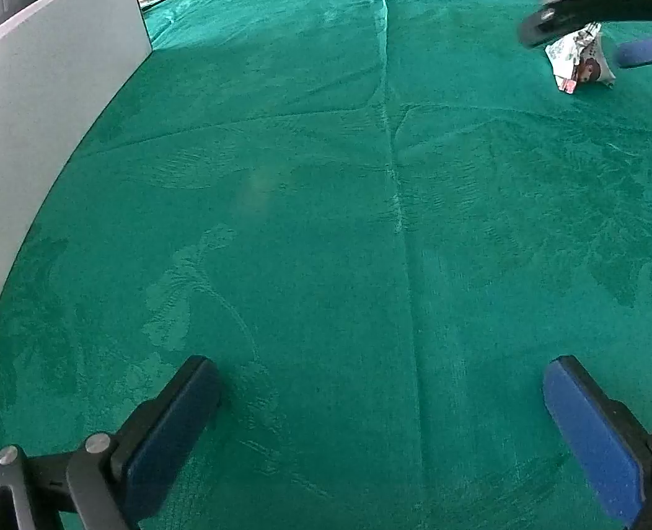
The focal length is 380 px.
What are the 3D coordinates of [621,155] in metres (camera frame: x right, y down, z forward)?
(0.157, -0.058, 0.153)

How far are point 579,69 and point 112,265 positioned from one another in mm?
279

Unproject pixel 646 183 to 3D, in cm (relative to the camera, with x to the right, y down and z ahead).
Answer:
(16.3, -4.1, 14.0)

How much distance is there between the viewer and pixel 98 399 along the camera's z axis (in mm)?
117

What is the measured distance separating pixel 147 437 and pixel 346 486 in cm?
5.5

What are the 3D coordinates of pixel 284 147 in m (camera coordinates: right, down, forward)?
(-0.021, -0.056, 0.177)

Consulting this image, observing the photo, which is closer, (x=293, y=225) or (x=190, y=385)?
(x=190, y=385)

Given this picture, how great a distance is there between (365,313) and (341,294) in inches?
0.44

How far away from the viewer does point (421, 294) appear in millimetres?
125

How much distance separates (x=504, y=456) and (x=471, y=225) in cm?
8.6

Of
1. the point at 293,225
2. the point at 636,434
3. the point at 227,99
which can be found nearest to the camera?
the point at 636,434

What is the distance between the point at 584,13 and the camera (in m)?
0.094

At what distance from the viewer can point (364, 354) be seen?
0.117 metres

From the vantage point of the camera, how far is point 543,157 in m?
0.156

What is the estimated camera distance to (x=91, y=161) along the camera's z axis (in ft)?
0.646

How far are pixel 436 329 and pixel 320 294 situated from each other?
0.132 feet

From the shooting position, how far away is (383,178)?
0.157m

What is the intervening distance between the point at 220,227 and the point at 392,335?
0.082m

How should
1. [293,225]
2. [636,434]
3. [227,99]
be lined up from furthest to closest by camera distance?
[227,99] → [293,225] → [636,434]

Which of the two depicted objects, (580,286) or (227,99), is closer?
(580,286)

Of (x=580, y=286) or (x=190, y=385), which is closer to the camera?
(x=190, y=385)

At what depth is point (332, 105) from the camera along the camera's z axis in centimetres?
19.3

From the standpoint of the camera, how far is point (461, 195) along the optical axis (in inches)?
5.79
